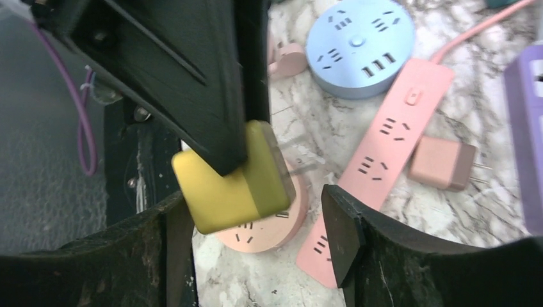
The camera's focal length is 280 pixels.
> Would nudging the pink power strip at 421,86 rightward in the camera's view give it more room from the purple power strip at 523,73?
A: yes
B: no
B
> To push the pink power strip at 421,86 closer to the purple power strip at 523,73, which way in the camera image should the gripper shove it, right or left?
A: left
B: right
B
